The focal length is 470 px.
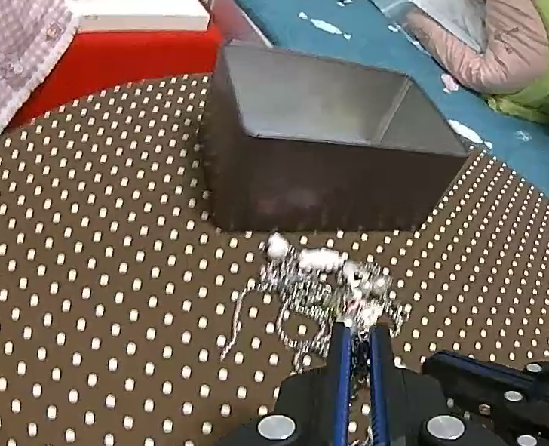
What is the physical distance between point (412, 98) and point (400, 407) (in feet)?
0.895

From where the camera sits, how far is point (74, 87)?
1.100 meters

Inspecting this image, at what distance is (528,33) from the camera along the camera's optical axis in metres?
1.111

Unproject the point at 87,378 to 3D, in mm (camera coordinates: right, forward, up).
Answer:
(-82, 179, -65)

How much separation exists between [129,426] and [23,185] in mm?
147

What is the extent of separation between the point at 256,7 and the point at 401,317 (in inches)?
47.34

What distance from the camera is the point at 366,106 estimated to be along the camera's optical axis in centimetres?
32.8

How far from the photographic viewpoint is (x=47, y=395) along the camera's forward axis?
0.550 feet

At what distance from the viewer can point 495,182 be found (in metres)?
0.381

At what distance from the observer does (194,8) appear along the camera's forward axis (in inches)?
46.69

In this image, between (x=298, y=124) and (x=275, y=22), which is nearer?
(x=298, y=124)

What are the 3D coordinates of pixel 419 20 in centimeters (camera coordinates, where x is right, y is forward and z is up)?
(45.7, 137.2, 67.1)

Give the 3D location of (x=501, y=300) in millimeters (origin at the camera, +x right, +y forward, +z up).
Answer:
(149, 279, -53)

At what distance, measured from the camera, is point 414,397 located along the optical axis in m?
0.086

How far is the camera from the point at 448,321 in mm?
255

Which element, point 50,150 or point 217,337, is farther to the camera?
point 50,150

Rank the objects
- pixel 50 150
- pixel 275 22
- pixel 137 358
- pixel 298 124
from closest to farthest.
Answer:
pixel 137 358 < pixel 50 150 < pixel 298 124 < pixel 275 22

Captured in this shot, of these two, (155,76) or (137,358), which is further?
(155,76)

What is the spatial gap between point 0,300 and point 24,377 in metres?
0.041

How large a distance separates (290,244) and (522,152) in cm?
108.3

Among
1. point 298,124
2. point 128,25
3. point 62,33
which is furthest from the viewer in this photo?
point 128,25

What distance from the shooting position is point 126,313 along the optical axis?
0.206m

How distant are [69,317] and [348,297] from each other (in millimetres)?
141
